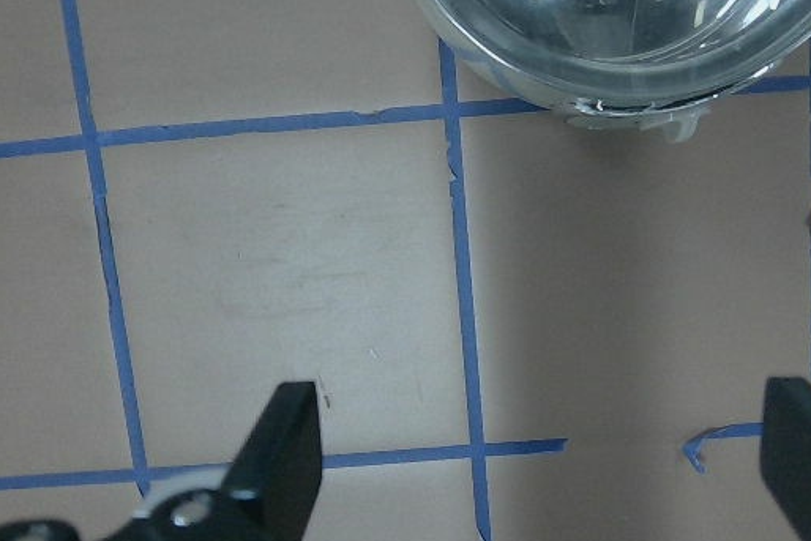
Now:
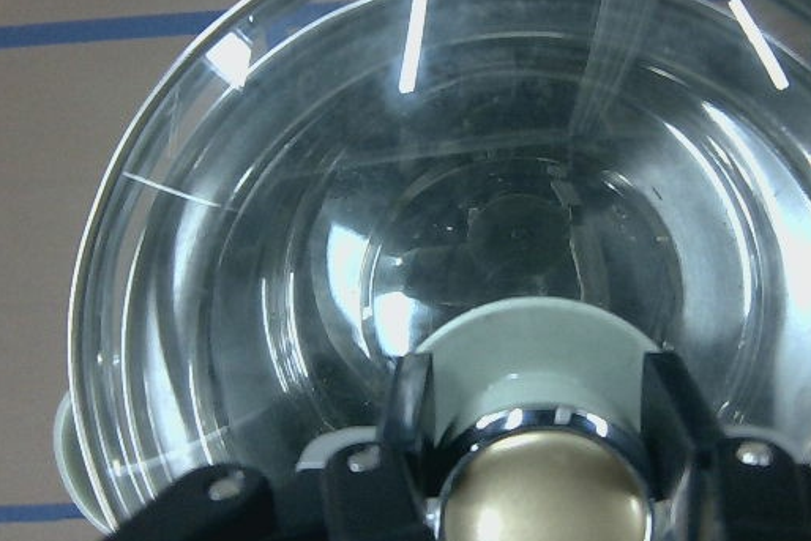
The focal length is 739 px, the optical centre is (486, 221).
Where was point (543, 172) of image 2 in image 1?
out of view
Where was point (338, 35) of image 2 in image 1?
out of view
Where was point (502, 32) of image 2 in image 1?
out of view
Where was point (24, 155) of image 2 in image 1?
out of view
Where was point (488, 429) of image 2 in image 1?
out of view
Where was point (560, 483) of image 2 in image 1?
out of view
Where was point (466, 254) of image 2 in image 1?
out of view
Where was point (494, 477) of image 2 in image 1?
out of view
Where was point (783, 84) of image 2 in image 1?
out of view
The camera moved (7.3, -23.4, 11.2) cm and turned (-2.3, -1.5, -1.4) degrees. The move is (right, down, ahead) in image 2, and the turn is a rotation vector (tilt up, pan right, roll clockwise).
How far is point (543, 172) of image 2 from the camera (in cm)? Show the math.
Same point in image 1: out of view, so can't triangulate
Estimated depth ~ 24.6 cm
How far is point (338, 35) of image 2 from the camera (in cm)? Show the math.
Same point in image 1: out of view, so can't triangulate
Estimated depth ~ 21.1 cm
